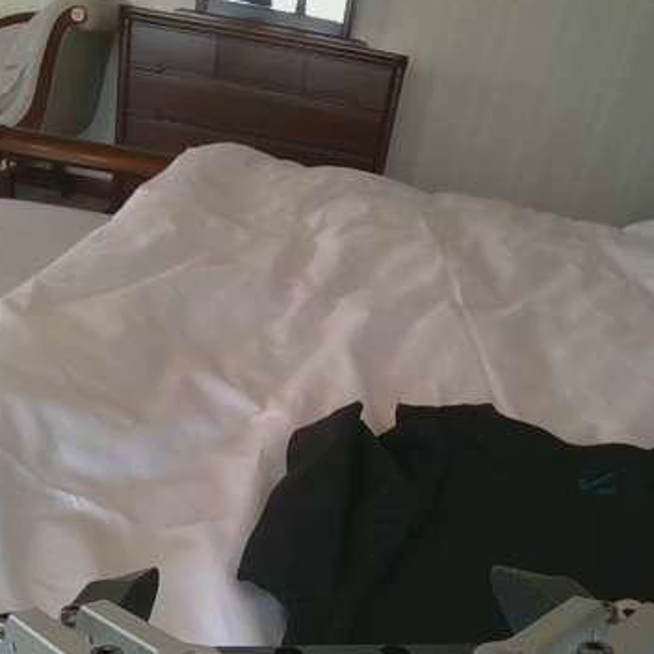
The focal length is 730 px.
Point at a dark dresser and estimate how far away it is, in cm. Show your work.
Pixel: (203, 78)
Opposite edges: (119, 77), (397, 102)
Span in the image = √((397 - 119)² + (102 - 77)²) = 279 px
Real span ≈ 112.9 cm
Distance = focal length · real span / span in the image = 730 · 112.9 / 279 = 295.4 cm
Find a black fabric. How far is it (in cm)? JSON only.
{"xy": [378, 543], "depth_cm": 43.3}
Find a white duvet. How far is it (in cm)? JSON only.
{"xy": [95, 431], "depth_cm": 48.9}
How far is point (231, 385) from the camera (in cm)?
62.1
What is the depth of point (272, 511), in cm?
43.0
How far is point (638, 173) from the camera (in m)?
3.485
